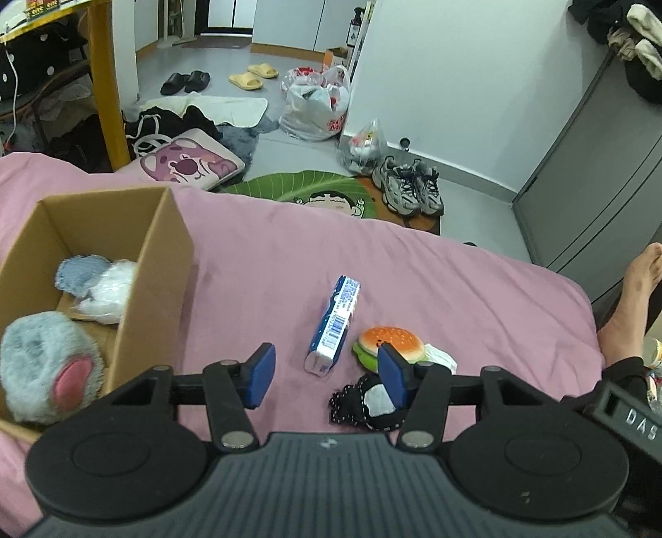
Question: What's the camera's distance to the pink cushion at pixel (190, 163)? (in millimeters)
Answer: 869 millimeters

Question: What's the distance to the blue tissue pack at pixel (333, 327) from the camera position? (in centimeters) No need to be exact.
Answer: 23 centimeters

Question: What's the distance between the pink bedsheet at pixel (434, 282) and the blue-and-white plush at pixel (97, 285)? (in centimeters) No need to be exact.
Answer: 33 centimeters

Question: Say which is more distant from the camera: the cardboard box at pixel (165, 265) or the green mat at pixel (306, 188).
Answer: the green mat

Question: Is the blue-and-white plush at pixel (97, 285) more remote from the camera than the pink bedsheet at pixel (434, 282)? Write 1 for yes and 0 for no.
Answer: 0

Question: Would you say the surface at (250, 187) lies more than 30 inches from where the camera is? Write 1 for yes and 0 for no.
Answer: 1

